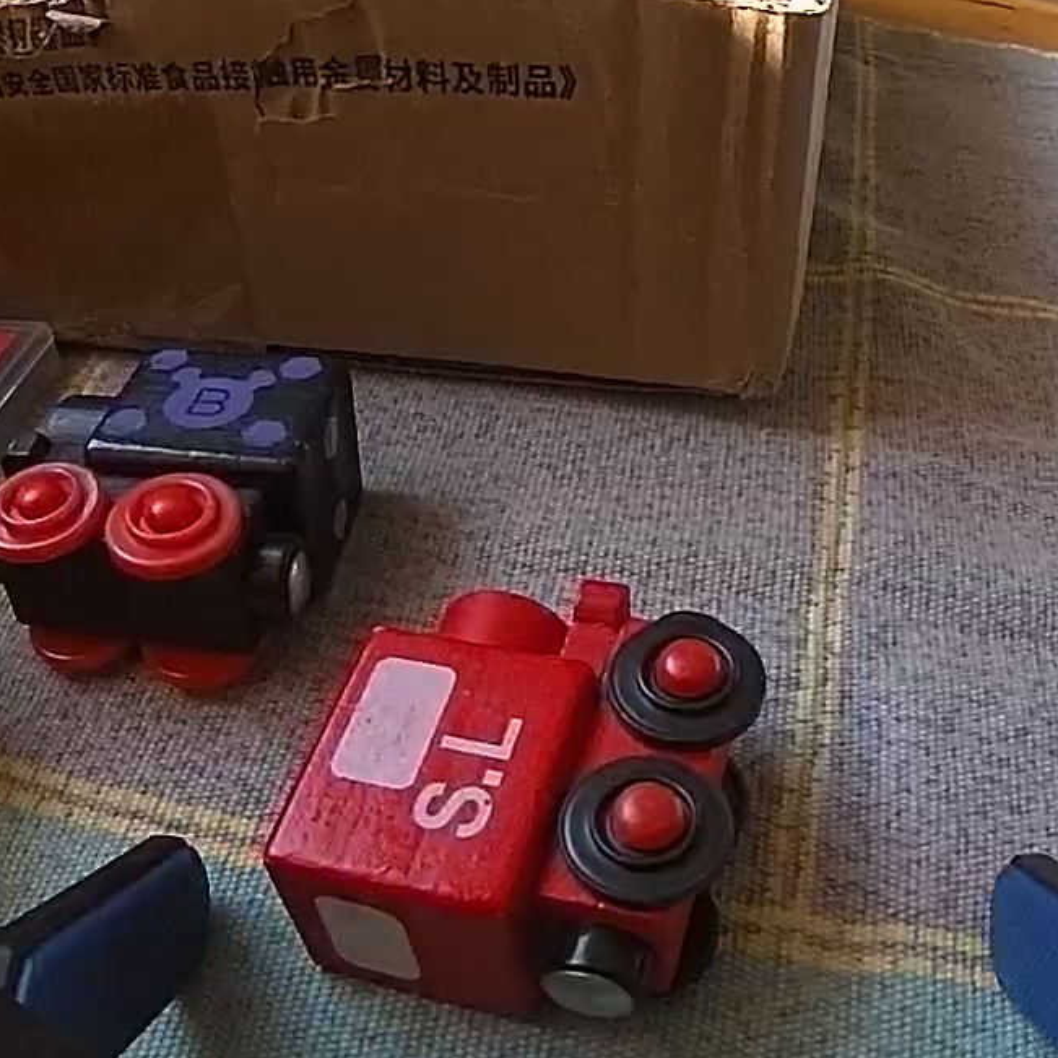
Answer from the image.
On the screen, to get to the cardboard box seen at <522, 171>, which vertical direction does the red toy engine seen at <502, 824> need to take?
up
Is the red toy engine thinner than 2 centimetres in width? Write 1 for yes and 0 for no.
0
